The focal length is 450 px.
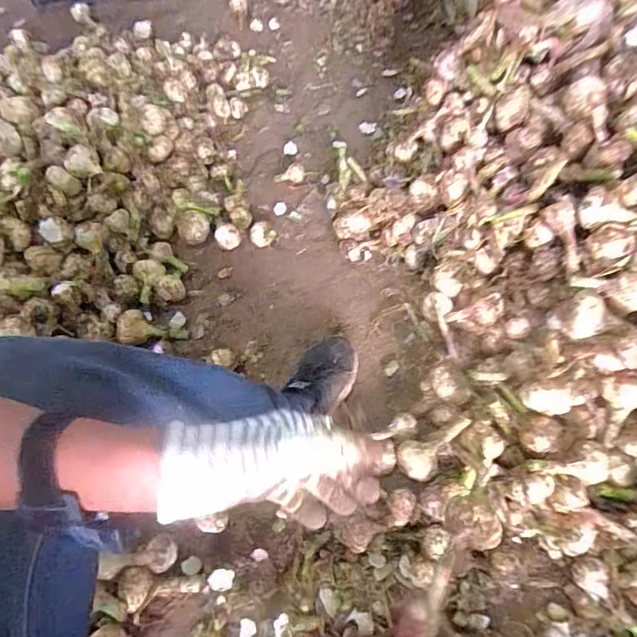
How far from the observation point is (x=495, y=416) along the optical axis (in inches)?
25.29

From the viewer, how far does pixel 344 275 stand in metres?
0.912

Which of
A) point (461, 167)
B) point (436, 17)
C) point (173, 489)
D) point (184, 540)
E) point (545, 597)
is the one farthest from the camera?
point (436, 17)

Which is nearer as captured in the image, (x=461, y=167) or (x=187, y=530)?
(x=187, y=530)

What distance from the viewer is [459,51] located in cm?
78.7

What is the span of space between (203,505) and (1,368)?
21.5 cm

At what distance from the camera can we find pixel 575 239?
0.649m

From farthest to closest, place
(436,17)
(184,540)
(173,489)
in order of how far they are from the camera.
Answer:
(436,17) > (184,540) > (173,489)

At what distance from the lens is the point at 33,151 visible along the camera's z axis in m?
0.861

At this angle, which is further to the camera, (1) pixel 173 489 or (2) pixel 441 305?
(2) pixel 441 305

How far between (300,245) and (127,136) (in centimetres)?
39.1

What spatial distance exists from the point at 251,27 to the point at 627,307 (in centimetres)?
133.1

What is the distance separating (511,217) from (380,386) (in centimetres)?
34.9

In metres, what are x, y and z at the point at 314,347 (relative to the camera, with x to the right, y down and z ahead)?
(-0.006, 0.053, 0.813)

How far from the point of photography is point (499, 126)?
74.1 centimetres

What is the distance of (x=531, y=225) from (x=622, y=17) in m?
0.304

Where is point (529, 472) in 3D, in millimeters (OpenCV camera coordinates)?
(285, 208, 591)

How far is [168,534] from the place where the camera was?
648mm

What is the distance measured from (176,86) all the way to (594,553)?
1199mm

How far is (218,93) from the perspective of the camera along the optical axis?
3.745ft

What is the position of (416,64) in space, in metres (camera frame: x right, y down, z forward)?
(0.250, -0.642, 1.180)

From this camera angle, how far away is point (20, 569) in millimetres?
353
